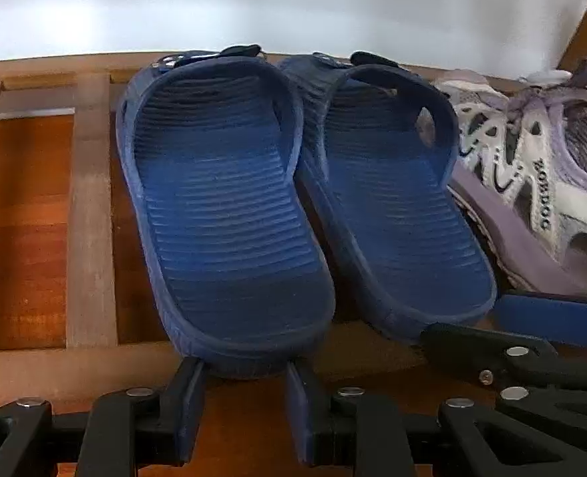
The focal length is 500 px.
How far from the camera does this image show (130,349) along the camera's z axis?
6.87 inches

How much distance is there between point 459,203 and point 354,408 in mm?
191

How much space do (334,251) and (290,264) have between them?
32 mm

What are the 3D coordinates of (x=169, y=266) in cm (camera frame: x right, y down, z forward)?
(-4.5, 1.0, 18.0)

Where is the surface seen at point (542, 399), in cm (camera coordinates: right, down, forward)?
(6.4, 4.0, 11.2)

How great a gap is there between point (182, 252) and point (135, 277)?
0.120 feet

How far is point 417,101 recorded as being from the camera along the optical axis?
26.3 cm

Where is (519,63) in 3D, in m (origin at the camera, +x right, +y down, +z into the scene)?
(0.206, -0.157, 0.401)

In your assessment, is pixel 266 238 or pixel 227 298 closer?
pixel 227 298

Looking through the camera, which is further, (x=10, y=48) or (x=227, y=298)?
(x=10, y=48)

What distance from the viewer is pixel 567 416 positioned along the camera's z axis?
100 mm

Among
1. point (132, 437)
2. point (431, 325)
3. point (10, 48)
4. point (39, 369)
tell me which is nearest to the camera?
point (132, 437)

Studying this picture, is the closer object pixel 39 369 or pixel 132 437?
pixel 132 437

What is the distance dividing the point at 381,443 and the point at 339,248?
0.432 feet

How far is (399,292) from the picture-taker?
0.634 ft

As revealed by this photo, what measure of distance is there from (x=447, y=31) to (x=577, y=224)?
0.216 m

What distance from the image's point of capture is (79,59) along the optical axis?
284mm

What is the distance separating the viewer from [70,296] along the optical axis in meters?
0.186

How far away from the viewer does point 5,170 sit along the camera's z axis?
0.924 feet

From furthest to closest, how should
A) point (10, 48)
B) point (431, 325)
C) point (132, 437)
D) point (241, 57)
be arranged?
point (10, 48), point (241, 57), point (431, 325), point (132, 437)

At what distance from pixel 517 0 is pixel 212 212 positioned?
12.55 inches

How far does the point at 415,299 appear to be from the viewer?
19.3cm

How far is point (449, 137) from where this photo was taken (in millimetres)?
253
